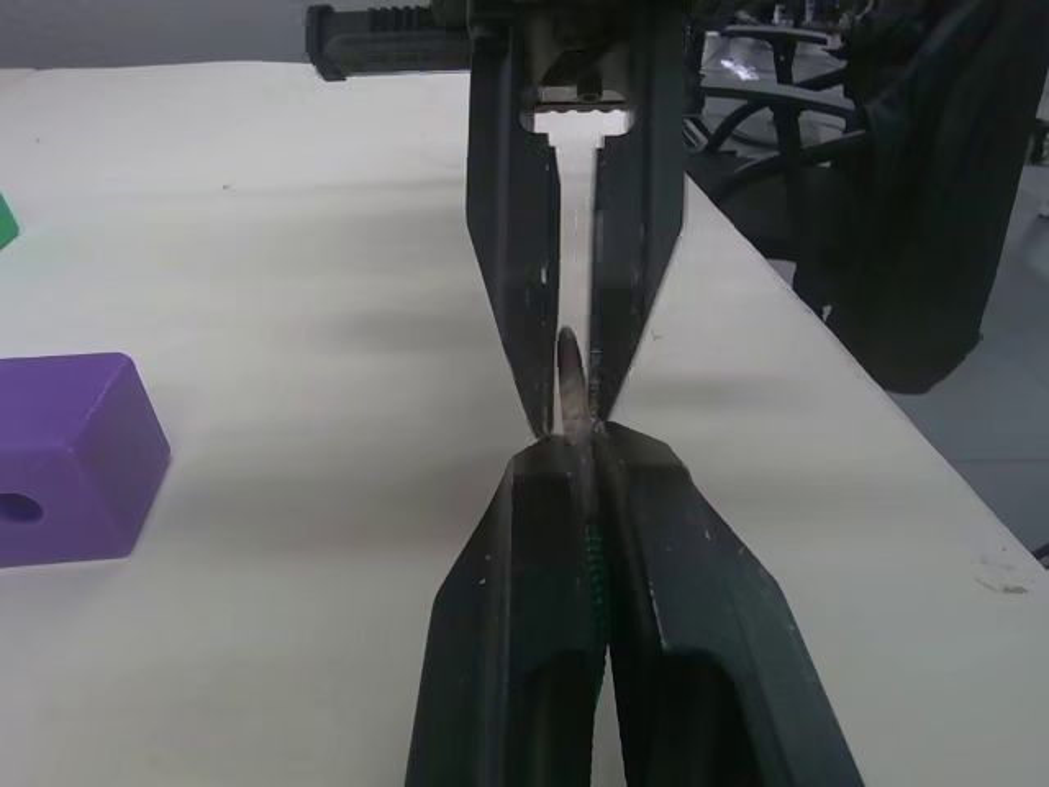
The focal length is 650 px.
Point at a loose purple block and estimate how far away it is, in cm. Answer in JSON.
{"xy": [66, 461], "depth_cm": 11.1}
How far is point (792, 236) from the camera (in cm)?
97.4
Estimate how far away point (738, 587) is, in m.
0.065
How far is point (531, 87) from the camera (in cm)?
12.3
